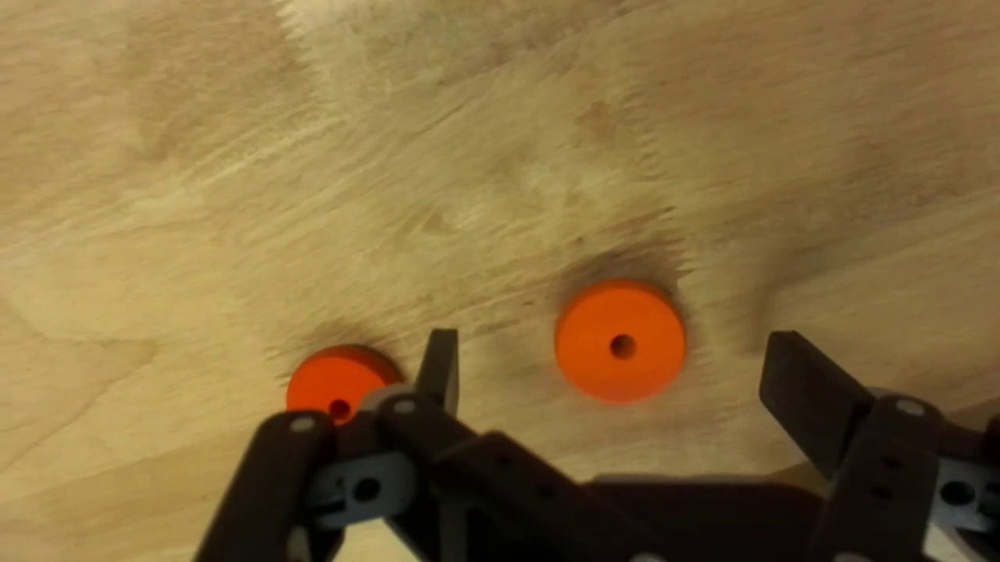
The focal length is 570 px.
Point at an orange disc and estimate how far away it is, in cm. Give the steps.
Position in the image: (619, 329)
Opposite edges: (557, 361), (679, 321)
Span in pixels = sqrt((679 - 557)^2 + (361 - 321)^2) = 128 px
Physical span: about 3.7 cm
Distance = focal length * physical span / span in pixels = 570 * 3.7 / 128 = 16.5 cm
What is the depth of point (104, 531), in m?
0.21
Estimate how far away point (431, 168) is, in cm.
16.5
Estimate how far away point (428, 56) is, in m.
0.16
